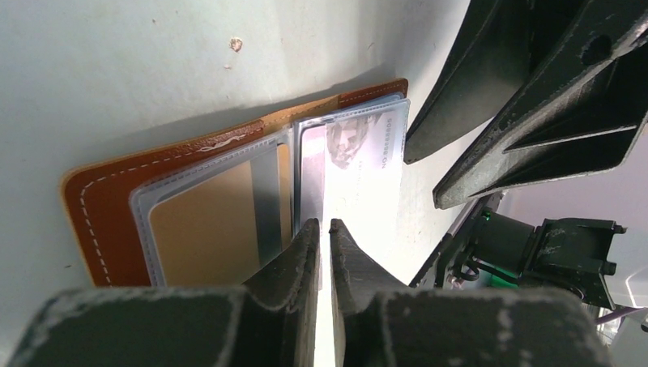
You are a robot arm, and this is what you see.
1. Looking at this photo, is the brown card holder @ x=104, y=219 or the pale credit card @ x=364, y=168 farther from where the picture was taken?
The pale credit card.
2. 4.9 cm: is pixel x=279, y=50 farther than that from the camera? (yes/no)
Yes.
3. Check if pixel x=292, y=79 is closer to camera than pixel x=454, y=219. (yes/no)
Yes.
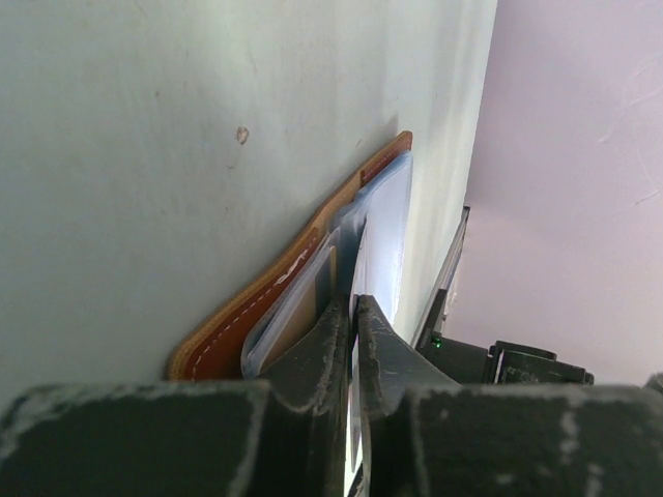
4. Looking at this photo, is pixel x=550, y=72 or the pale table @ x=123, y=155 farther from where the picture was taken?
Pixel x=550, y=72.
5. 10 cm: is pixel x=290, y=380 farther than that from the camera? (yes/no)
No.
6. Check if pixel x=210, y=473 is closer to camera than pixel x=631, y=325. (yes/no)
Yes.
